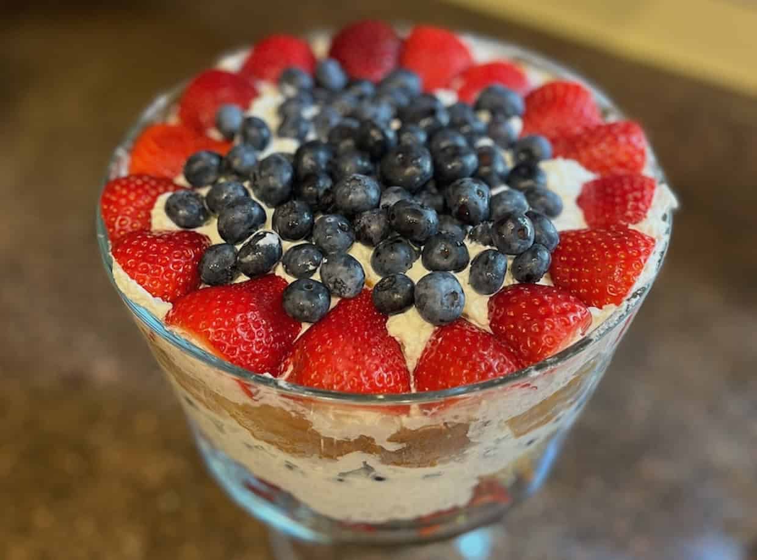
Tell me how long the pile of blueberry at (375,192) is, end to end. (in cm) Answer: 13.4 centimetres
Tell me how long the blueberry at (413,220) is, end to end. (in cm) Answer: 1.7 centimetres
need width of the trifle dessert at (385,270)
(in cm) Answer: 18.3 centimetres
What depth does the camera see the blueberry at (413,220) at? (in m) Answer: 0.376 metres
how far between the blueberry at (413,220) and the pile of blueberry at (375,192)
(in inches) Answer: 0.8 inches
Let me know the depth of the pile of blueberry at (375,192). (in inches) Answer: 15.3 inches
